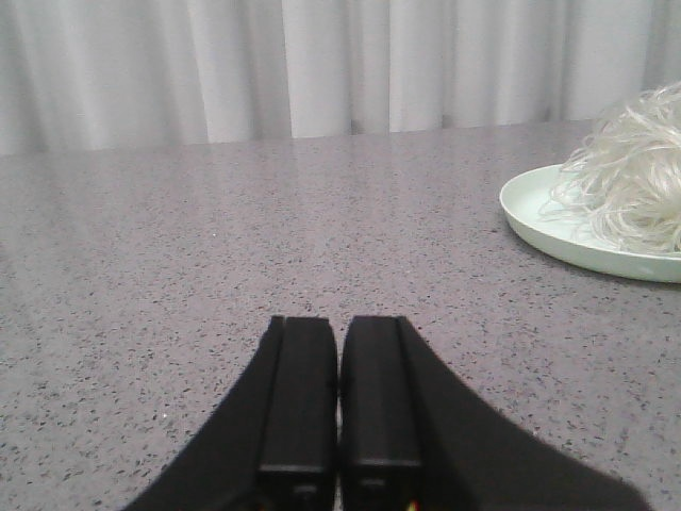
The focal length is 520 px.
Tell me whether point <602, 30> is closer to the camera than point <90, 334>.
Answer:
Nope
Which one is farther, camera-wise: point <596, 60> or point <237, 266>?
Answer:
Point <596, 60>
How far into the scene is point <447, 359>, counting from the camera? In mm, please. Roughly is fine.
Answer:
Around 244mm
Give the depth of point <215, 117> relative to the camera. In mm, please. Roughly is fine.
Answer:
Around 694mm
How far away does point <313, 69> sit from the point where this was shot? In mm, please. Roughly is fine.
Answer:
Around 665mm
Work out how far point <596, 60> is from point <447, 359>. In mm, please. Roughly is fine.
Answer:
Around 569mm
